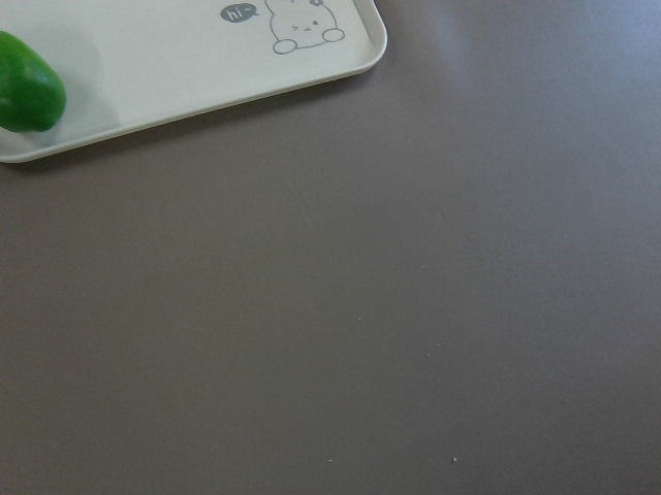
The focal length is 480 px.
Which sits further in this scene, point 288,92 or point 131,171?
point 288,92

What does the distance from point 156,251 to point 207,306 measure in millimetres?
50

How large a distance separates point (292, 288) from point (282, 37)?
0.196 meters

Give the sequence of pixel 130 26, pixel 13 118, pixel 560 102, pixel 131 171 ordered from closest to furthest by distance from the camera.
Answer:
1. pixel 13 118
2. pixel 131 171
3. pixel 130 26
4. pixel 560 102

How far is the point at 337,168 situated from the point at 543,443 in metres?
0.245

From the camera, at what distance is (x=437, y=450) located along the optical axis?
32.1 cm

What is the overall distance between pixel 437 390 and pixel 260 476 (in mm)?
129

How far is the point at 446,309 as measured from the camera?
0.346 metres

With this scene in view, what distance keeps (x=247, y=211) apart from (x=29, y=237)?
13.8cm

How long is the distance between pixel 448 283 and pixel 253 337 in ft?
0.477

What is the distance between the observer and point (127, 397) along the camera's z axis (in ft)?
0.961

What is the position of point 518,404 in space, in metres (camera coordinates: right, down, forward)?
(0.133, 0.110, 0.340)

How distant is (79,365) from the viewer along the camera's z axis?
0.292m

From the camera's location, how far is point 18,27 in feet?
1.093

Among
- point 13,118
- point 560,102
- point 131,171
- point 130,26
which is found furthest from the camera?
point 560,102

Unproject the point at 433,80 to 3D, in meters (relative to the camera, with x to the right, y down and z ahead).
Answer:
(0.083, -0.138, 0.391)

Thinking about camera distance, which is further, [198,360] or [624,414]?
[624,414]

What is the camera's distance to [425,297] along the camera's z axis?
0.345m

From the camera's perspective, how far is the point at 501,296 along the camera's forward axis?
0.357m

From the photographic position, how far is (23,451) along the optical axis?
276mm

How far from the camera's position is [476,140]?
0.385 m

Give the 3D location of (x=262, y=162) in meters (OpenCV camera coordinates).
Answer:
(-0.049, -0.063, 0.346)

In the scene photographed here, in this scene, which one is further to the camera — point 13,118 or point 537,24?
point 537,24
